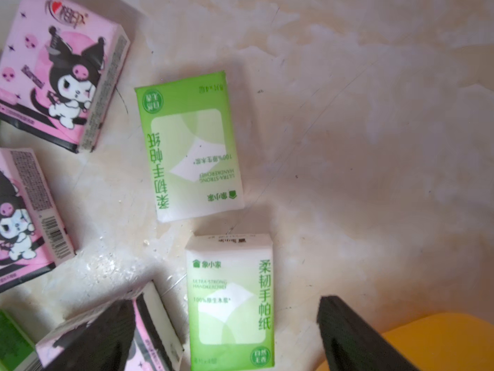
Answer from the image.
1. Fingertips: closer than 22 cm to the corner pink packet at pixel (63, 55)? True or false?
true
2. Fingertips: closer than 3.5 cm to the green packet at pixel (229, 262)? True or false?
false
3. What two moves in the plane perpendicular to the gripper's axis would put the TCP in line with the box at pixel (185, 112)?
2.1 cm left, then 6.3 cm up
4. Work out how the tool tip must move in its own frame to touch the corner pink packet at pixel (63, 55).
8.8 cm left, then 8.9 cm up, then 8.2 cm forward
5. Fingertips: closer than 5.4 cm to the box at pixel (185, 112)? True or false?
false
